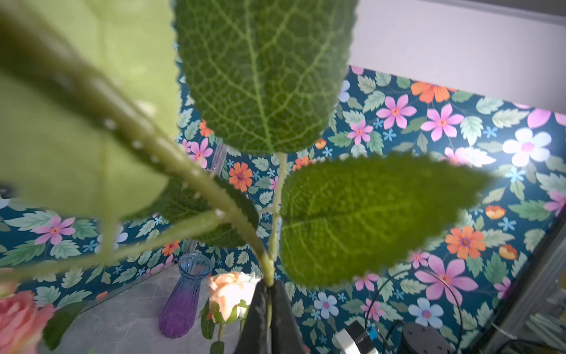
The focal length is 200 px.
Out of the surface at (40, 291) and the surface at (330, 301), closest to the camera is the surface at (40, 291).
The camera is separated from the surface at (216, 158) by 86.2cm.
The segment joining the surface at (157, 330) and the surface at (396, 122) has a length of 95.6cm.
